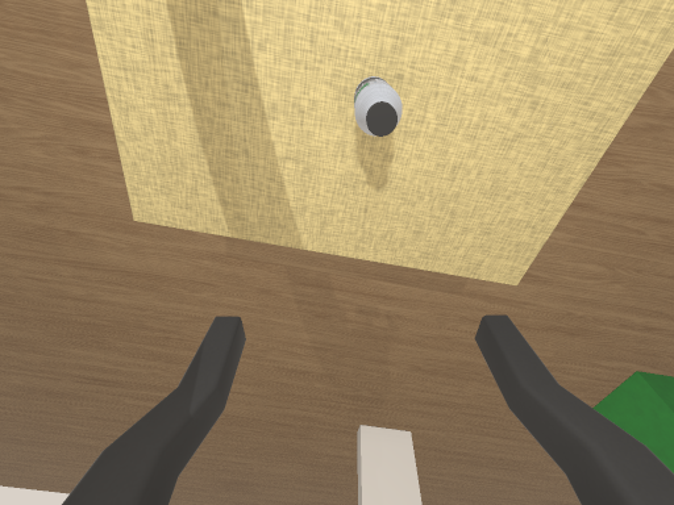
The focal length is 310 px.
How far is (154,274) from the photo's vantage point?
158.4 centimetres

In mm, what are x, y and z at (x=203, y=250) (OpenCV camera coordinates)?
(-647, -10, 1489)

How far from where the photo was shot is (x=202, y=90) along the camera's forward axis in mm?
436

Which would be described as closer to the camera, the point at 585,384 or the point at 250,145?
the point at 250,145

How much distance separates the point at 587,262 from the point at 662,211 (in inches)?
12.86

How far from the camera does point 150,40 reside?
1.331 feet

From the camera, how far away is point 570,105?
42.8cm

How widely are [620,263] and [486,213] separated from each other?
55.38 inches

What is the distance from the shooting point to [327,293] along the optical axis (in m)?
1.611

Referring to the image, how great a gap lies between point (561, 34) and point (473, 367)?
6.191 ft

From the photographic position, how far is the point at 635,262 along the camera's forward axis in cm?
142.5

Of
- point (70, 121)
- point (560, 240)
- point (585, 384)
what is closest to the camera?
point (70, 121)

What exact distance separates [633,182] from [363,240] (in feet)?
4.361

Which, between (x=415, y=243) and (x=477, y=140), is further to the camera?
(x=415, y=243)

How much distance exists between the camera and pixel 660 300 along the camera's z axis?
154.4 cm

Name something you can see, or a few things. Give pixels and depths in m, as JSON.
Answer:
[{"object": "bottle", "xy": [378, 112], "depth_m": 0.293}]

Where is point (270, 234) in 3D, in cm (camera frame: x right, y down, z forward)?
(-12.2, -3.3, 56.5)

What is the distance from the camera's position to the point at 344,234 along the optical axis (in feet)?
1.833
